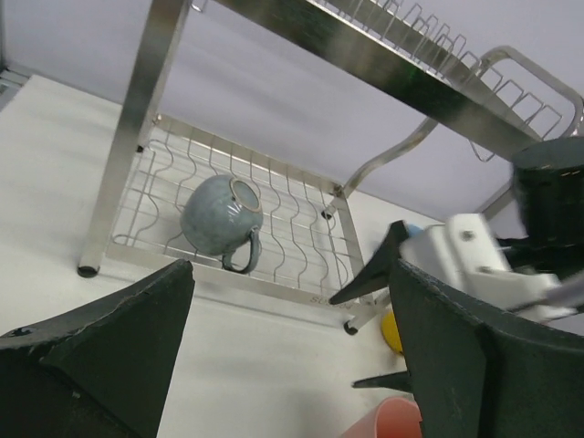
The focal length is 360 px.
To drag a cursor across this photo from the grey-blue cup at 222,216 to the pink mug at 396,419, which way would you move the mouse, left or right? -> right
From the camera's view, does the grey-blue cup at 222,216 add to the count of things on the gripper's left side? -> yes
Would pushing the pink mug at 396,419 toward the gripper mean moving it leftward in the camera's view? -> yes
